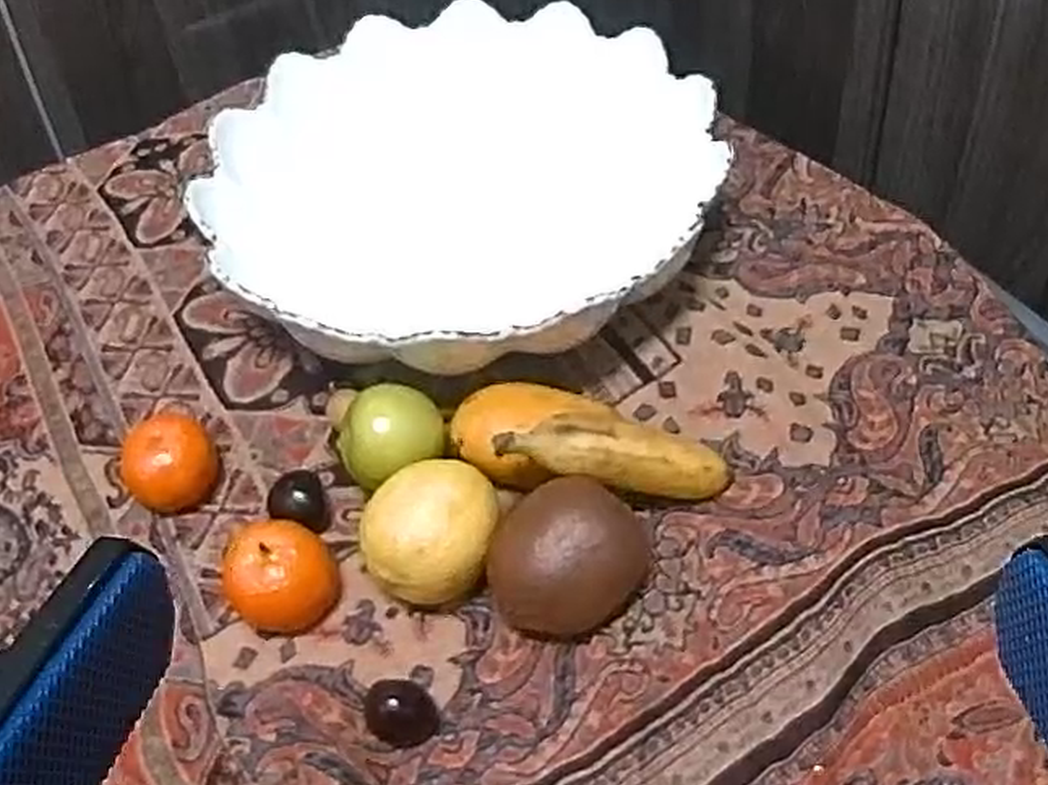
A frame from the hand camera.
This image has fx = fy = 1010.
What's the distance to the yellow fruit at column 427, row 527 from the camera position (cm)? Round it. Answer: It's about 37 cm away.
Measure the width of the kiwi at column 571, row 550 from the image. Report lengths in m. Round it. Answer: I'd say 0.06 m.
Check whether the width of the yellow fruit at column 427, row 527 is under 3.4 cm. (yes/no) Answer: No.
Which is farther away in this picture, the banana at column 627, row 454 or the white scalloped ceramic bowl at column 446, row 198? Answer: The more distant is the white scalloped ceramic bowl.
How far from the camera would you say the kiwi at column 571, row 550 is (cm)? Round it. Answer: 36 cm or so.
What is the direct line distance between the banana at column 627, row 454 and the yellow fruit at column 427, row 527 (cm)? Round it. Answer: Somewhere around 9 cm.
